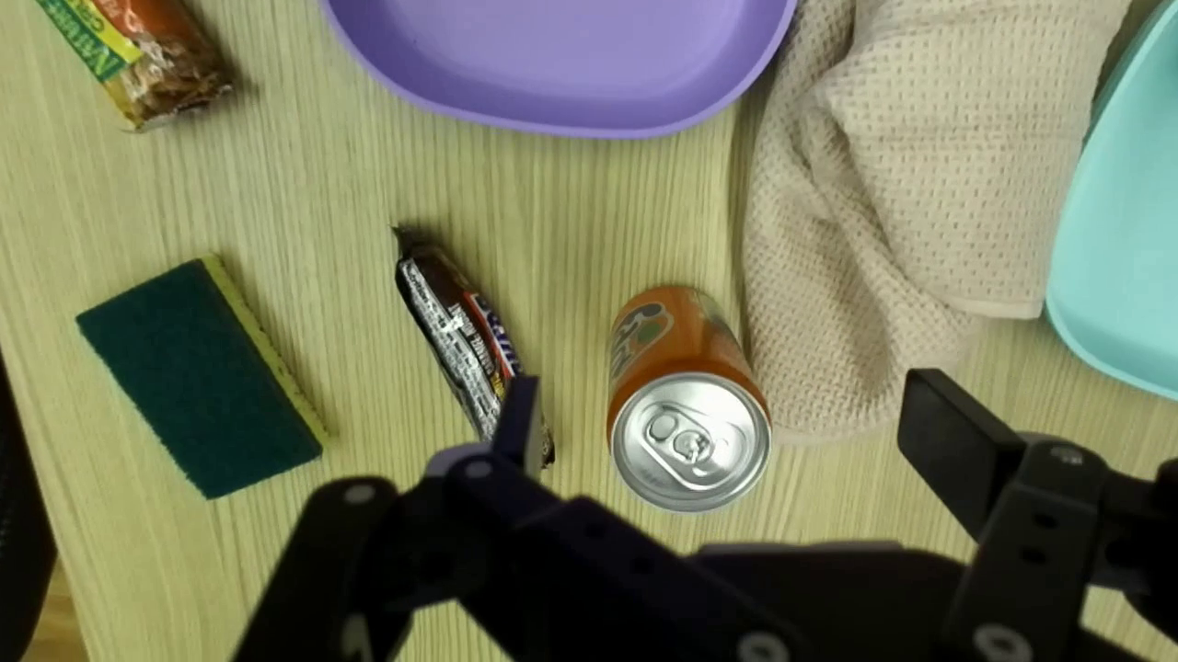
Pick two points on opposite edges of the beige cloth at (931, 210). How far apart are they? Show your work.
Actual size ≈ 11.8 cm
Edge pixels: (749, 157), (1051, 246)
Size in the image = sqrt((1051 - 749)^2 + (246 - 157)^2) = 315 px
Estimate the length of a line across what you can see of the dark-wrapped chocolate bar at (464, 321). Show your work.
Actual size ≈ 3.1 cm
Edge pixels: (429, 341), (490, 308)
Size in the image = sqrt((490 - 429)^2 + (341 - 308)^2) = 69 px
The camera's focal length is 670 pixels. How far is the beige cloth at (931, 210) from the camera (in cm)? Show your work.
Depth = focal length * actual size / size in the image = 670 * 11.8 / 315 = 25.1 cm
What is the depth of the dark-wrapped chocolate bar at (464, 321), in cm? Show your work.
Depth = focal length * actual size / size in the image = 670 * 3.1 / 69 = 30.1 cm
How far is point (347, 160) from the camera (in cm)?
30.1
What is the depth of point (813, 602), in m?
0.084
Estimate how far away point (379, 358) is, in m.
0.332
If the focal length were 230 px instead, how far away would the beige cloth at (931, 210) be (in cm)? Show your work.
Depth = focal length * actual size / size in the image = 230 * 11.8 / 315 = 8.6 cm
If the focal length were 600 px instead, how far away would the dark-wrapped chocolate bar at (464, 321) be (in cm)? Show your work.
Depth = focal length * actual size / size in the image = 600 * 3.1 / 69 = 27.0 cm
